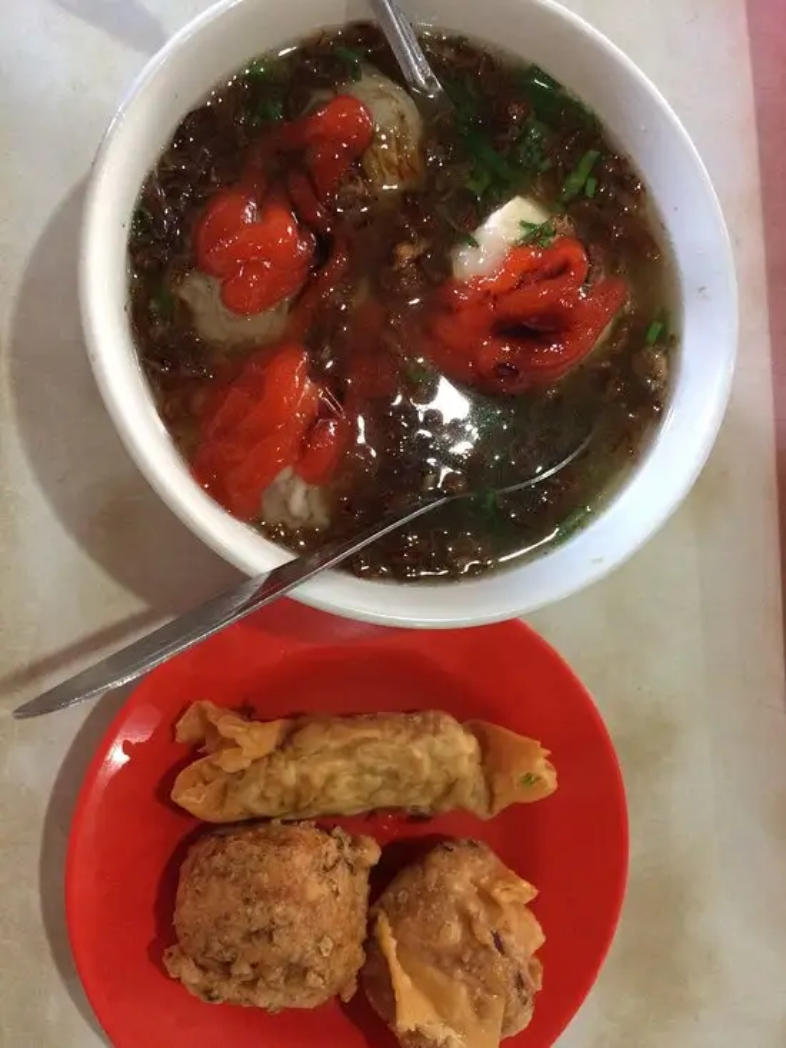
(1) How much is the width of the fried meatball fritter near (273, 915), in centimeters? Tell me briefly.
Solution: 5.6 cm
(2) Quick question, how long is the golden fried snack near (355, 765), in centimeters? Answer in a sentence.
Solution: I'd put the golden fried snack near (355, 765) at 10.9 cm.
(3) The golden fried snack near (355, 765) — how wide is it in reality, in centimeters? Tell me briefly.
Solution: 2.9 cm
